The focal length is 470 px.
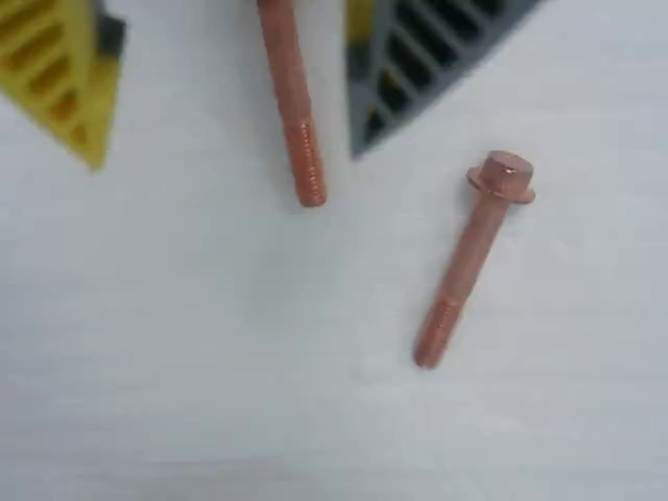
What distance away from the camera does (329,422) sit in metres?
0.24

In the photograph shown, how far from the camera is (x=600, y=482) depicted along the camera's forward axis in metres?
0.23

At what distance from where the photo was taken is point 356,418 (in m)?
0.24

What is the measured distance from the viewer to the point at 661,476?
0.23 m

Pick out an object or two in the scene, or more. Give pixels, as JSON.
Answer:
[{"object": "bolt", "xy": [290, 103]}]
